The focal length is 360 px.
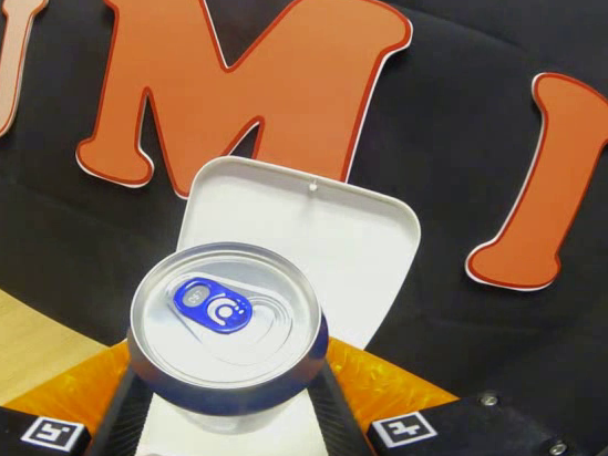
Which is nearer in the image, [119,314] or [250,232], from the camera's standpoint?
[250,232]

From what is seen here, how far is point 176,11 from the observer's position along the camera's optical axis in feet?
0.931

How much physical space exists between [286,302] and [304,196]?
0.547ft

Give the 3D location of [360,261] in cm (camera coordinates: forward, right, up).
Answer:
(27.1, 4.4, -3.0)

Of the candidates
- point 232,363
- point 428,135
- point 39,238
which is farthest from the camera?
point 39,238

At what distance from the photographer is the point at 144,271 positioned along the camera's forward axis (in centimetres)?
43.4

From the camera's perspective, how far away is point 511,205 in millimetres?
355

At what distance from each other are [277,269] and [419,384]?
0.068 m

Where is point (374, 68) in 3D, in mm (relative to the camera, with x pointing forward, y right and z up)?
(305, 75, 168)

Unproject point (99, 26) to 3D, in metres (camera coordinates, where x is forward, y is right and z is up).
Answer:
(0.293, -0.224, 0.262)

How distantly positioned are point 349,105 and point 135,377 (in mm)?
306

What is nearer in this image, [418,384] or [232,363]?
[232,363]

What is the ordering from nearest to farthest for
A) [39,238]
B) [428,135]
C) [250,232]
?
[250,232], [428,135], [39,238]

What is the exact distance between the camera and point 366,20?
286mm

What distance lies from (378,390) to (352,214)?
0.559 ft

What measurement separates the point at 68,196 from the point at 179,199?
0.174 metres

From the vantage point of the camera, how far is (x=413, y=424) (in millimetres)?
76

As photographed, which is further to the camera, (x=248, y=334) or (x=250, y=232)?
(x=250, y=232)

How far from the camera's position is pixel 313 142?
13.19 inches

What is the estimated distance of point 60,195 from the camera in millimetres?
396

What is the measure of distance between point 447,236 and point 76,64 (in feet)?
1.601

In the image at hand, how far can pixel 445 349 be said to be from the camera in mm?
448

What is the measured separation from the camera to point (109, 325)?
0.503 metres
